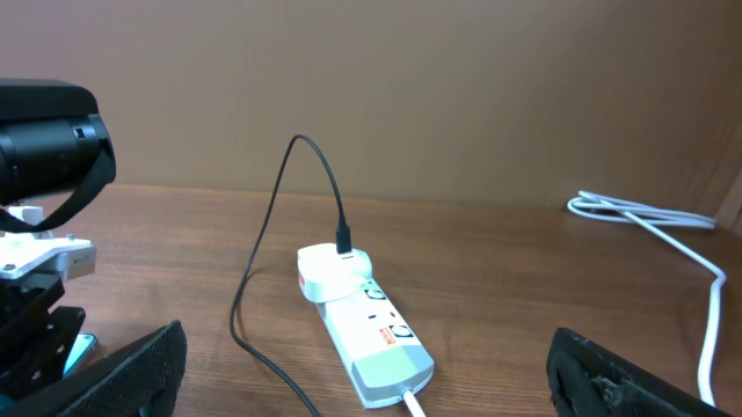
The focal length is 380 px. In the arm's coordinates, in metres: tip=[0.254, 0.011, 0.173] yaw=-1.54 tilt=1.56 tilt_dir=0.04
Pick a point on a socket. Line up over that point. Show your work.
Socket: at (371, 324)
Going straight down, the gripper lands: below the image
Error right in the image ≈ 0.010 m
Error up in the image ≈ 0.184 m
Image right, in the arm's axes = (cos(yaw), sin(yaw)) = (cos(-1.54), sin(-1.54)) = (0.031, -1.000)
Image up, in the arm's axes = (-sin(yaw), cos(yaw)) = (1.000, 0.031)
Move = error right · image right + error up · image up = 0.010 · (0.031, -1.000) + 0.184 · (1.000, 0.031) = (0.184, -0.004) m
Target = tip + move = (0.254, 0.011) + (0.184, -0.004) = (0.438, 0.007) m
Length of the move = √(0.184² + (-0.004)²) = 0.184 m
Already lined up (within 0.02 m)? 0.184 ≥ 0.02, so no
